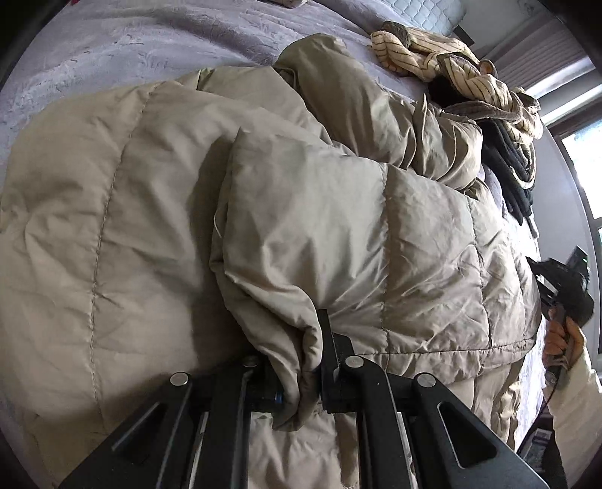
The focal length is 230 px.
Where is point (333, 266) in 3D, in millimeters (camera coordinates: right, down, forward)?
(13, 5, 98)

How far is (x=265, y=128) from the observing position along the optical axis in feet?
0.318

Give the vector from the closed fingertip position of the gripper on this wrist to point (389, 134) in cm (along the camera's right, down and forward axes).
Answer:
(6.4, -12.3, 1.3)

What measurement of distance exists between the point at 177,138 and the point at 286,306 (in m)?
0.082

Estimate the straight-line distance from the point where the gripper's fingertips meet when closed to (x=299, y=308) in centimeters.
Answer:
4.8

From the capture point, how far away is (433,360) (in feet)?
0.379

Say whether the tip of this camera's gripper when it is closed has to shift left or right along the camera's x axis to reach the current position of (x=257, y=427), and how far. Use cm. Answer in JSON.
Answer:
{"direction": "left", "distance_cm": 2.0}

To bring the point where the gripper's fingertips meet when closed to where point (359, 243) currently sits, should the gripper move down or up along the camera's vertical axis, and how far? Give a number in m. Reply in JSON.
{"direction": "up", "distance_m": 0.041}

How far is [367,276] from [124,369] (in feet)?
0.387

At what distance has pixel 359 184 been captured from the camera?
0.373 feet

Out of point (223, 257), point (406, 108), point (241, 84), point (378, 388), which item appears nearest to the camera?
point (378, 388)

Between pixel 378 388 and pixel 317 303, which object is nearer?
pixel 378 388

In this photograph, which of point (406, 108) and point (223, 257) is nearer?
point (223, 257)

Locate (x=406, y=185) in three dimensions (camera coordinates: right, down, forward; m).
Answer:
(0.066, -0.045, 0.133)

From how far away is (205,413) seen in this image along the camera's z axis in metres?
0.062

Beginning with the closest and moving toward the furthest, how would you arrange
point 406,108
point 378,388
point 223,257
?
point 378,388 → point 223,257 → point 406,108

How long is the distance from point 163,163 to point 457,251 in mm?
181

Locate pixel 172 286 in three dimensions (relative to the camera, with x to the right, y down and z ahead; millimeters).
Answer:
(-51, 12, 79)

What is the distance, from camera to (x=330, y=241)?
0.097 metres

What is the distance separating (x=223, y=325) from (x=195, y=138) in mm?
79

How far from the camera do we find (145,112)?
0.233ft

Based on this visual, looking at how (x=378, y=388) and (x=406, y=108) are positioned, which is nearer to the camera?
(x=378, y=388)

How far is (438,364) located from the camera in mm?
116

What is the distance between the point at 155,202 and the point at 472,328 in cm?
20.2

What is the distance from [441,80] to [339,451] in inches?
23.23

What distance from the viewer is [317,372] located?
0.262 ft

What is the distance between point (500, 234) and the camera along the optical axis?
0.178 m
